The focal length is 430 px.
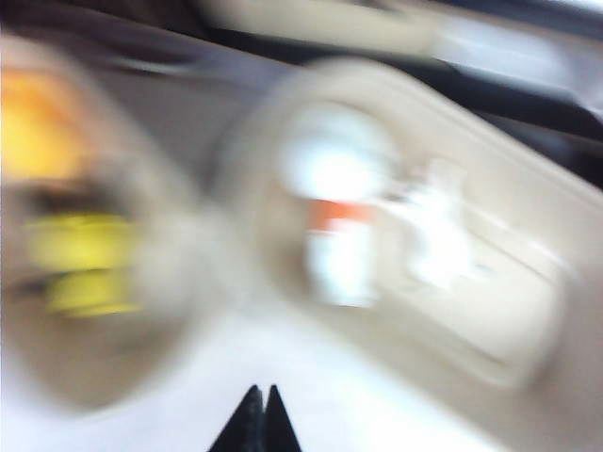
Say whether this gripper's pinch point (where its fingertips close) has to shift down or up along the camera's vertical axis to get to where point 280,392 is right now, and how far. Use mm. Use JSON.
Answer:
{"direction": "down", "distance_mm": 51}

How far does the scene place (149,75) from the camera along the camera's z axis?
210mm

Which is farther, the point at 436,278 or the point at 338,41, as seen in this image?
the point at 436,278

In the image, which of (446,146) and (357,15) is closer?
(357,15)

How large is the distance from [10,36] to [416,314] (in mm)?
236

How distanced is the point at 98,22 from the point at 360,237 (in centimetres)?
15.3

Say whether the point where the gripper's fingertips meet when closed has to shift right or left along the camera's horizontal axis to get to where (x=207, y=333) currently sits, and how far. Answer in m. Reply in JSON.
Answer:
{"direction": "left", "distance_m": 0.044}

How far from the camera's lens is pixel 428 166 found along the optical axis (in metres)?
0.21

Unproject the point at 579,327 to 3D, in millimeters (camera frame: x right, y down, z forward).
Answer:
(136, 51, 215)

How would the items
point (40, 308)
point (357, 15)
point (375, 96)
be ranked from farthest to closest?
point (40, 308), point (375, 96), point (357, 15)

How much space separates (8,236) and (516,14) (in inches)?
10.13

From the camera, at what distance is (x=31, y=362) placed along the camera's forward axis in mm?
187

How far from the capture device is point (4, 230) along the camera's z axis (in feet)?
0.74

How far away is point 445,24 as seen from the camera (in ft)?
0.52

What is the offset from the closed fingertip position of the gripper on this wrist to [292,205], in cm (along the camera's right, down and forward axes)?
(0.2, -4.6, 10.3)

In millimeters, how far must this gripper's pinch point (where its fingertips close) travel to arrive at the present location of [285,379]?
138

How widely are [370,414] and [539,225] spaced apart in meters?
0.13

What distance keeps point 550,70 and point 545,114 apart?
0.02m

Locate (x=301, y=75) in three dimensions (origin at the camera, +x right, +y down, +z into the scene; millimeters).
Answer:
(-2, -67, 192)

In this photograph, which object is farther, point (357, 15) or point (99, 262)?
point (99, 262)

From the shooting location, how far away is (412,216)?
21.9cm

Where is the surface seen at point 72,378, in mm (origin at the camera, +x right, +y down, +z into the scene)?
(-106, 69, 194)

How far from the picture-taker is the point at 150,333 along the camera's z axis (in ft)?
0.76

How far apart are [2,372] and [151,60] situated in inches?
7.31

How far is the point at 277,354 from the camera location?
0.747 ft

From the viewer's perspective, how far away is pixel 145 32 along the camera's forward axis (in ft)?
0.64

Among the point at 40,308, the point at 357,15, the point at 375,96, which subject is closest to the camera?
the point at 357,15
